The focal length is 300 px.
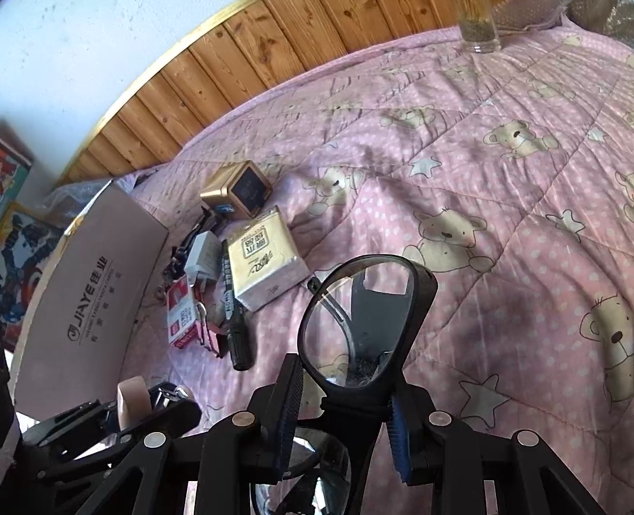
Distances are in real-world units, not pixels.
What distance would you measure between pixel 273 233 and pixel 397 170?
0.373 feet

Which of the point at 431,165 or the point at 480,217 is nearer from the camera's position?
the point at 480,217

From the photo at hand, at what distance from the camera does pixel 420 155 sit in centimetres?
23.5

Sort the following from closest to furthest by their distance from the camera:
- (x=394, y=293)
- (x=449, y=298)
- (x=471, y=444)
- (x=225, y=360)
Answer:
(x=471, y=444) < (x=394, y=293) < (x=449, y=298) < (x=225, y=360)

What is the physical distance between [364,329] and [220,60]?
2.039 feet

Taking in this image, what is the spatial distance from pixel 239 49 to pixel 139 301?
1.629ft

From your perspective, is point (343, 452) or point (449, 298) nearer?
point (343, 452)

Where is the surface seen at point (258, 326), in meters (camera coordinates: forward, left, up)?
(0.206, 0.042, -0.049)

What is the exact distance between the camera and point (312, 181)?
0.279m

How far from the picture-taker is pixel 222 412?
181 millimetres

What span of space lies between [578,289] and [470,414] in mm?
90

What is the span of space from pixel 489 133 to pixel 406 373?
0.696 feet

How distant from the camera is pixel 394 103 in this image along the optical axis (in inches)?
12.38

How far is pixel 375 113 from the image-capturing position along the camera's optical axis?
31.8cm

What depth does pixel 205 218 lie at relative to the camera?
32.8 centimetres

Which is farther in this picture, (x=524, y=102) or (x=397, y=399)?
(x=524, y=102)

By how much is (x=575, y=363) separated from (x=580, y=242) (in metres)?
0.076

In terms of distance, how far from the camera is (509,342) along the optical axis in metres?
0.122

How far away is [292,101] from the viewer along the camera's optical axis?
0.483 meters

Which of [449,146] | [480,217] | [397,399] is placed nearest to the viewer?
[397,399]

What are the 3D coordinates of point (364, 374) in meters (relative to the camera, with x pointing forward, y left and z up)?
(0.104, -0.017, -0.043)

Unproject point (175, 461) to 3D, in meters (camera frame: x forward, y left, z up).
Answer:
(0.061, 0.040, -0.054)

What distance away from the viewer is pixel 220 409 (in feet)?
0.599
